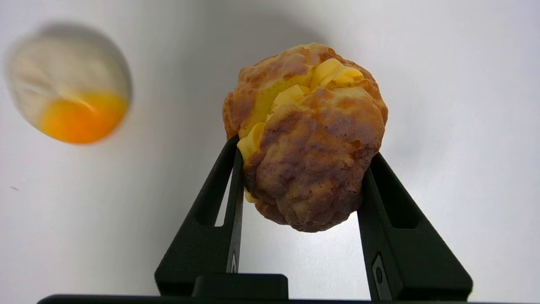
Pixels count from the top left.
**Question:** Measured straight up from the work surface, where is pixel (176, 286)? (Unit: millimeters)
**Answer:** 135 mm

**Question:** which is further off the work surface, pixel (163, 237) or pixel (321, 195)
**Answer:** pixel (321, 195)

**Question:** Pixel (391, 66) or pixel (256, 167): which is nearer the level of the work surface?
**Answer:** pixel (391, 66)

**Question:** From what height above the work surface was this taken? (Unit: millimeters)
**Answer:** 192 mm

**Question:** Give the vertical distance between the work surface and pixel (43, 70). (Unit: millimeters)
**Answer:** 34 mm

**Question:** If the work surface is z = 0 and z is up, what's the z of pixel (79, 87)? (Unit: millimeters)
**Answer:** 34 mm

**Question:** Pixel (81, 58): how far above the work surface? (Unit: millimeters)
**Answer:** 32 mm

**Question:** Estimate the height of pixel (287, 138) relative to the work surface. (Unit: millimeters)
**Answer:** 93 mm

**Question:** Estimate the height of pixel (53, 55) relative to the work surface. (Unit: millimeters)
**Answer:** 34 mm

